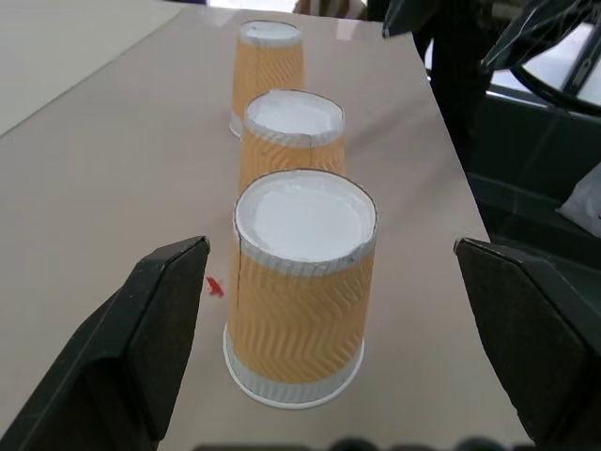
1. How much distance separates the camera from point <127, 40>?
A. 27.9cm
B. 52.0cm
B
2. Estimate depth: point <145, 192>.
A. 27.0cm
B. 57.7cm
A
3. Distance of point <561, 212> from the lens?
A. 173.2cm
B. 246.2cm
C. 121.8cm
C
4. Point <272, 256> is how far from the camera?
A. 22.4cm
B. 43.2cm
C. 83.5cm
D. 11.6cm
D
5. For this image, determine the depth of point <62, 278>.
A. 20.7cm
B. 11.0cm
A
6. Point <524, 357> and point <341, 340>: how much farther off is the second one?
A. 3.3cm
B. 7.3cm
B
